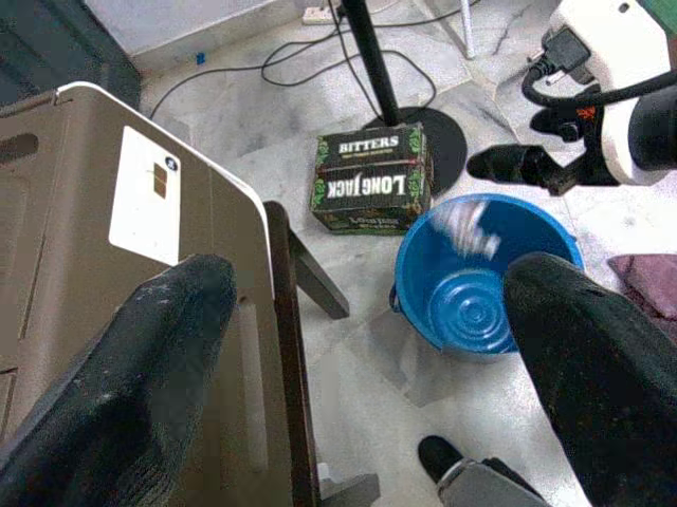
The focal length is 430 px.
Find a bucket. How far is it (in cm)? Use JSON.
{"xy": [447, 293], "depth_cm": 86.1}
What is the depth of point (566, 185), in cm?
29.6
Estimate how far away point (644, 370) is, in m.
0.061
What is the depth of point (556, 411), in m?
0.080
